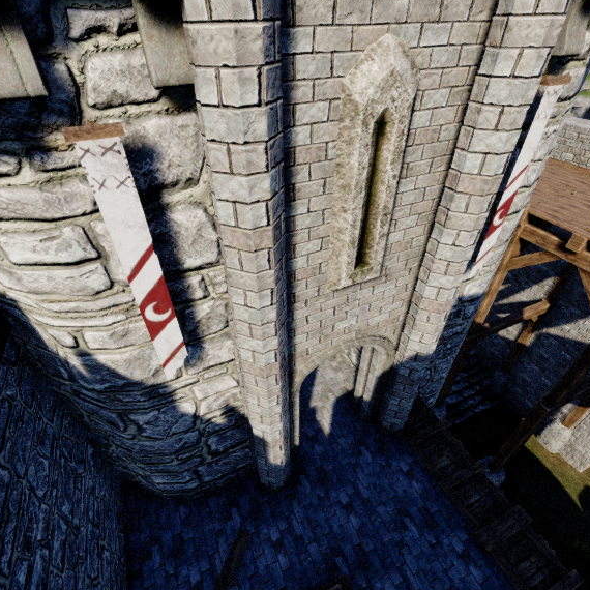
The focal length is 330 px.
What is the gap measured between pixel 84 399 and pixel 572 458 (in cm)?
1635

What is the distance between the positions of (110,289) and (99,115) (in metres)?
1.64

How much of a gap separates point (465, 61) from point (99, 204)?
12.7 feet

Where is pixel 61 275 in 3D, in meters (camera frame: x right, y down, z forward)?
(-2.25, -0.19, 3.12)

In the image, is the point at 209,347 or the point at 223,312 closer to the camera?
the point at 223,312

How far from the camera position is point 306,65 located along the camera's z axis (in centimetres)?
283

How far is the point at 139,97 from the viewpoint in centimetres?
250

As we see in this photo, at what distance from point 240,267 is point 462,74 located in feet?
10.3

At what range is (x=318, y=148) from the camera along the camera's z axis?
334 cm

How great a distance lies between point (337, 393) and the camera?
28.4 ft

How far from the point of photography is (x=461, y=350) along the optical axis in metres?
11.1

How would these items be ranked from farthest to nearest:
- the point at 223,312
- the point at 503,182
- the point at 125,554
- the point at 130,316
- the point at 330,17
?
the point at 125,554 > the point at 503,182 > the point at 223,312 > the point at 130,316 > the point at 330,17

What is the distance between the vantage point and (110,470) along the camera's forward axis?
6.45 m

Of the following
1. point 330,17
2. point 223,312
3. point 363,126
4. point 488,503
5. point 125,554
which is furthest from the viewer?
point 488,503

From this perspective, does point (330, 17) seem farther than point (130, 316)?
No

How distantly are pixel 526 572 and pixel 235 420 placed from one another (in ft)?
18.6

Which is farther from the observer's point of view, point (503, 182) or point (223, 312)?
point (503, 182)

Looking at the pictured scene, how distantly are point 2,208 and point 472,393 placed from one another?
1668cm

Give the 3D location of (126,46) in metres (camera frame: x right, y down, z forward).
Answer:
(-1.21, -1.79, 2.29)

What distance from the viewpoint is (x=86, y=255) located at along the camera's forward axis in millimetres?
3042

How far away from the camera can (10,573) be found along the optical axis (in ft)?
10.2

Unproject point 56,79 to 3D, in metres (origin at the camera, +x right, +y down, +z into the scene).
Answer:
(-1.68, -1.52, 2.24)

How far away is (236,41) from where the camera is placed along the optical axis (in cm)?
207
